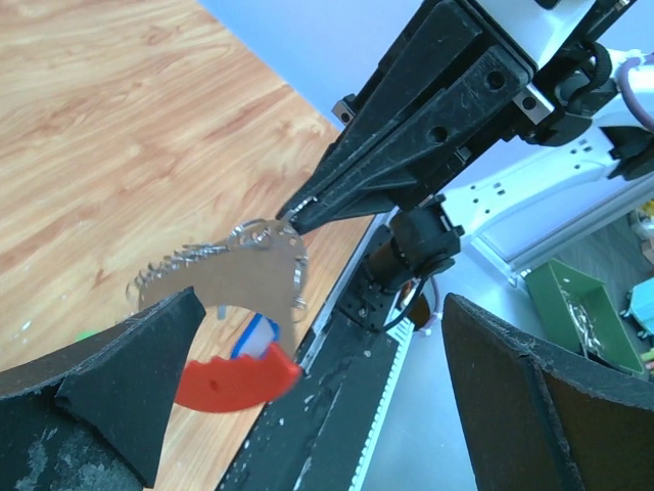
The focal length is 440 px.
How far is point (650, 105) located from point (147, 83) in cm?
56.8

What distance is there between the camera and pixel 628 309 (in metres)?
3.377

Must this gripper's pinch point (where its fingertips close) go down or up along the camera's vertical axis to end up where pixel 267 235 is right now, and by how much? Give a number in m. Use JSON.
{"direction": "up", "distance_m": 0.023}

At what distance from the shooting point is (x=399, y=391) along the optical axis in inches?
21.60

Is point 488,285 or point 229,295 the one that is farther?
point 488,285

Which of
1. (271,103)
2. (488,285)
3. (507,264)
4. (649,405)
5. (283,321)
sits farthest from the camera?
(507,264)

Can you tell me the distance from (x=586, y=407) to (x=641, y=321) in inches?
158.38

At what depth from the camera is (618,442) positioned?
6.3 cm

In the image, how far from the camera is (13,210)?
403mm

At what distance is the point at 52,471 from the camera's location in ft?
0.228

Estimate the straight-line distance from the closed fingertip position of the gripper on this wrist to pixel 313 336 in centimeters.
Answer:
38.3

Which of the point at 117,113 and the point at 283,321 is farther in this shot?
the point at 117,113

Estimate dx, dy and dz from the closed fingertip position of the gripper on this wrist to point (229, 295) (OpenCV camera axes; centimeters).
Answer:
(-3.8, 0.2, 3.9)

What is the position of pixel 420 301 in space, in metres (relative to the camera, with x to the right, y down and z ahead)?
(0.141, 0.084, 0.670)

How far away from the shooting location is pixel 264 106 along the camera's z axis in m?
0.709

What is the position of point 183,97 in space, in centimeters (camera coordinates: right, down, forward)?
(-20.1, -20.6, 61.4)

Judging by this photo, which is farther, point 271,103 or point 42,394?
point 271,103

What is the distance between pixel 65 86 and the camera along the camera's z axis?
51.1 centimetres

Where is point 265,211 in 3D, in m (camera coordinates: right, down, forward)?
(-0.082, -0.045, 0.587)

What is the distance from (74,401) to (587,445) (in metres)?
0.086

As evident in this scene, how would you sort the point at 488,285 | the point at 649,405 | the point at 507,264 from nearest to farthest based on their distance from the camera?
the point at 649,405 → the point at 488,285 → the point at 507,264

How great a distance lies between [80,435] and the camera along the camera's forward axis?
0.078 metres

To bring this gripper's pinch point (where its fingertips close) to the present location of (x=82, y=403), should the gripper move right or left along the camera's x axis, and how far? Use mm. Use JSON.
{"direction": "left", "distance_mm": 40}

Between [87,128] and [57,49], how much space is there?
0.125m

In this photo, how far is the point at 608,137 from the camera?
484 mm

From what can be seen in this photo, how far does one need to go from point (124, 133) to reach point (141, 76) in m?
0.116

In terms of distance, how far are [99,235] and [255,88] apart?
0.393 metres
